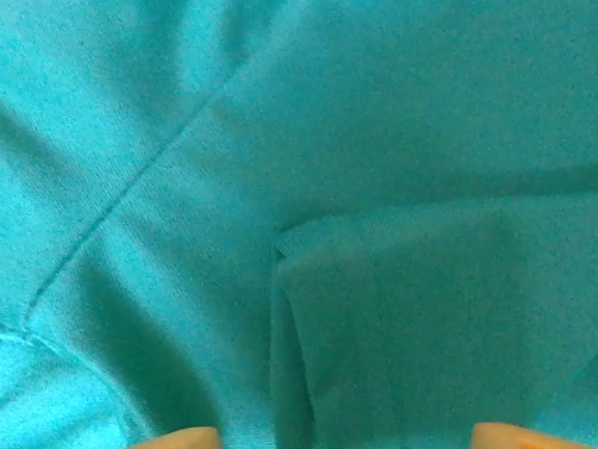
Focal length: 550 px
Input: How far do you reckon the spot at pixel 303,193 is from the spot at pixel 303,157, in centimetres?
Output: I'd say 0.8 centimetres.
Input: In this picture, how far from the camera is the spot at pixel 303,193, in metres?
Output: The depth is 0.119 metres.
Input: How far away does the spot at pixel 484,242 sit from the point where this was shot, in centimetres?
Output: The camera is 10.8 centimetres from the spot at pixel 484,242.
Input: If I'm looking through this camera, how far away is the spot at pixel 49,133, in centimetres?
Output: Close to 12.6 centimetres.
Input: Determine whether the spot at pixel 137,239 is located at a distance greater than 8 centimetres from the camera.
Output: yes
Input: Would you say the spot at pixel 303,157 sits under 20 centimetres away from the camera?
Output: yes
